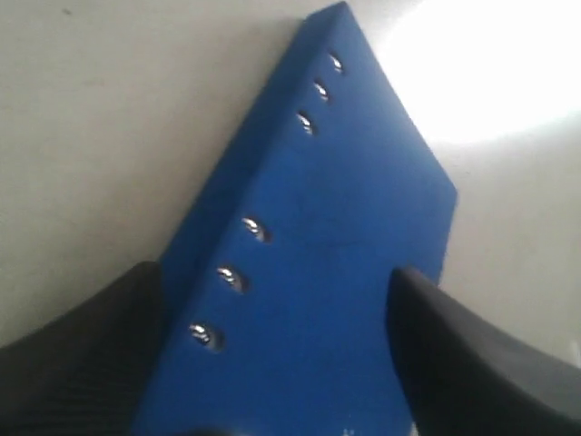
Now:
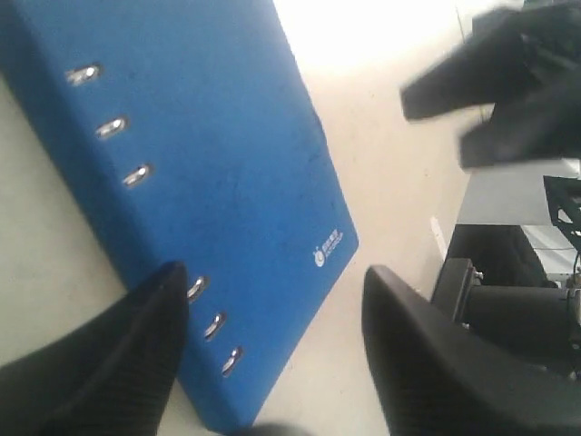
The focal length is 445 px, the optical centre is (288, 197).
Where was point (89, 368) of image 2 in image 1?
on the gripper
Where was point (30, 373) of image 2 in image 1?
on the gripper
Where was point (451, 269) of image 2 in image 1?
out of view
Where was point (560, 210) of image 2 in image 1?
out of view
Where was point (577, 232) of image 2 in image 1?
out of view
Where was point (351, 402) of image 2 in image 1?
out of view
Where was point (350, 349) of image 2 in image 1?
out of view
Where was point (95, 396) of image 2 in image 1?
on the gripper
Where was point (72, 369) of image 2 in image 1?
on the gripper
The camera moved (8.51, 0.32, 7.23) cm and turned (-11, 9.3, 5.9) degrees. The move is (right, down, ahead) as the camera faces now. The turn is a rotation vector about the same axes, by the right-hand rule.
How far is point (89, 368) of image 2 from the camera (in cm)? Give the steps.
Same point in image 1: it moves with the camera, so can't triangulate
Depth ≈ 6.7 cm
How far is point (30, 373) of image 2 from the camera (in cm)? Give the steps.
Same point in image 1: it moves with the camera, so can't triangulate
Depth ≈ 6.4 cm
